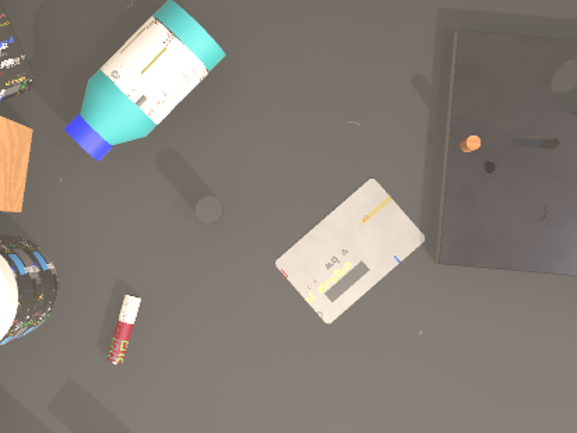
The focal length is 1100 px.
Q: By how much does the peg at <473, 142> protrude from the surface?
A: About 23 millimeters.
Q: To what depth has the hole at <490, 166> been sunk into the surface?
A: About 9 millimeters.
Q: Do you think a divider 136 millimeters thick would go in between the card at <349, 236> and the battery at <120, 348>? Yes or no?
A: No.
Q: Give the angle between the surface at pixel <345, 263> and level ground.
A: About 0 degrees.
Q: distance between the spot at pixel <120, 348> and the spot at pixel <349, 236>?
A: About 165 millimeters.
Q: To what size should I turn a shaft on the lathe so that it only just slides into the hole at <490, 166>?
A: About 9 millimeters.
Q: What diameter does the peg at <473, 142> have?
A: About 9 millimeters.
